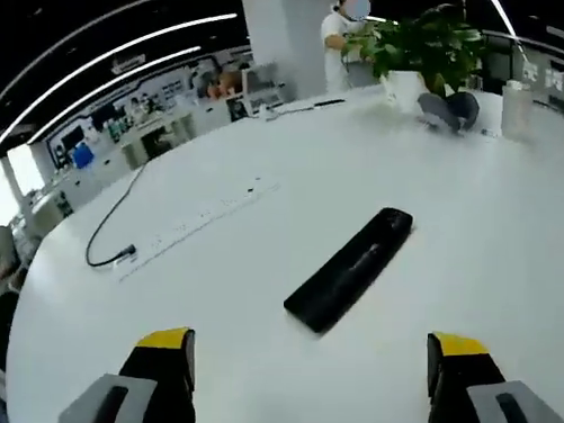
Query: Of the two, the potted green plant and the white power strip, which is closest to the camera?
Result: Pretty sure it's the white power strip.
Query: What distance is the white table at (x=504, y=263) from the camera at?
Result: Estimated at 172 mm.
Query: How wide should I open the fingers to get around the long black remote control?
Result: Around 41 mm, I'd say.
